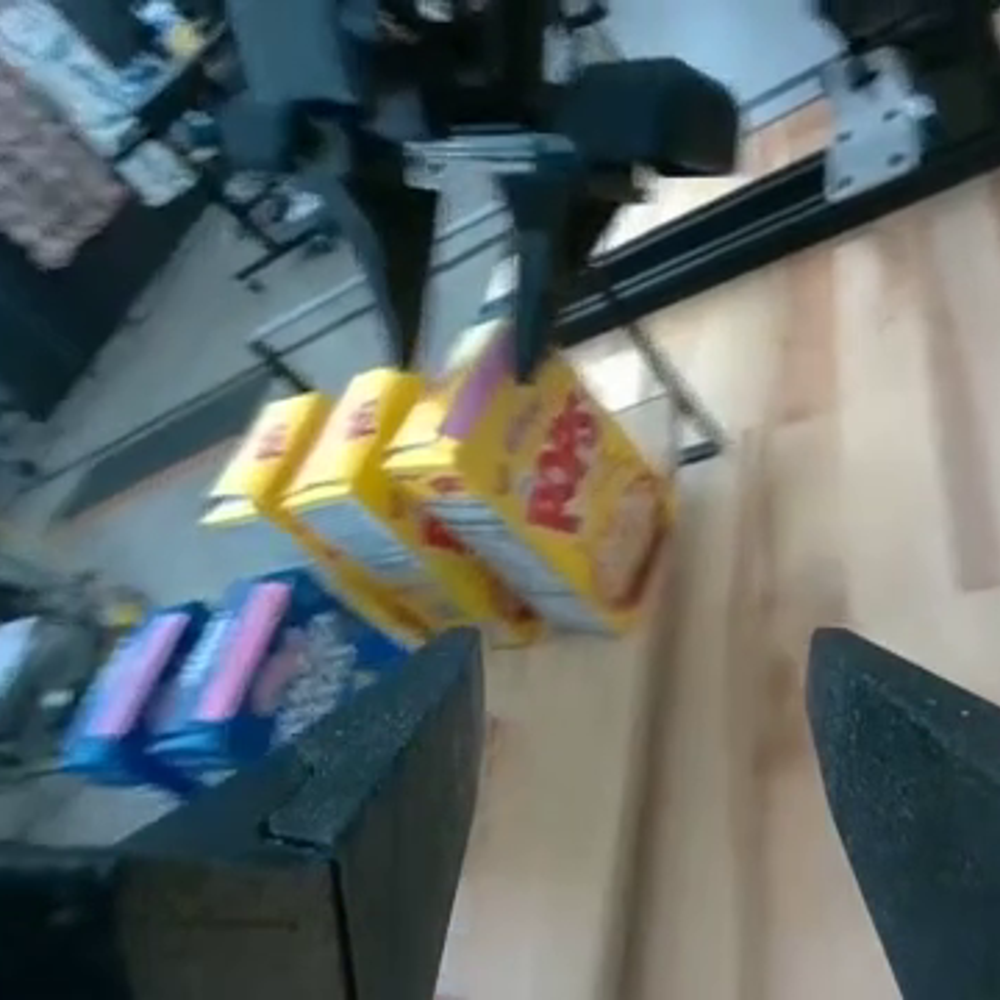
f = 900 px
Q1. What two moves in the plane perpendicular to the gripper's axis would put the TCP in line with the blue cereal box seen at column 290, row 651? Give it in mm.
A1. Left by 109 mm; down by 101 mm.

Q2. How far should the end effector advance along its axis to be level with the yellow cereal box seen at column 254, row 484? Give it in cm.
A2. 27.4 cm.

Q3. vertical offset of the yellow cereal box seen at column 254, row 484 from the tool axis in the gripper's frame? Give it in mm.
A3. Down by 68 mm.

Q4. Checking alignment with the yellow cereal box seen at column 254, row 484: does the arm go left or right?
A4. Left.

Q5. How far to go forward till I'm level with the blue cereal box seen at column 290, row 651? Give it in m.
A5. 0.186 m.

